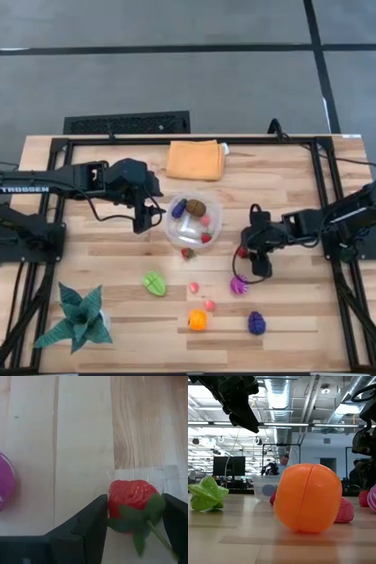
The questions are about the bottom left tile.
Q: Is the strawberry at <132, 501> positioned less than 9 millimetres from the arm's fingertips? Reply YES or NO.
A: NO
